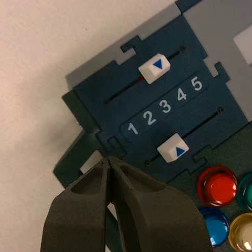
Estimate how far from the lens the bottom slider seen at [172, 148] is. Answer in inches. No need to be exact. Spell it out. Six inches
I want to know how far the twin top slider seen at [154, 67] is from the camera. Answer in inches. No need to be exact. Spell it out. Six inches
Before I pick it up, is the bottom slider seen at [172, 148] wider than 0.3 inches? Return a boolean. True
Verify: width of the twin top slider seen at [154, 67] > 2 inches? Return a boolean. False
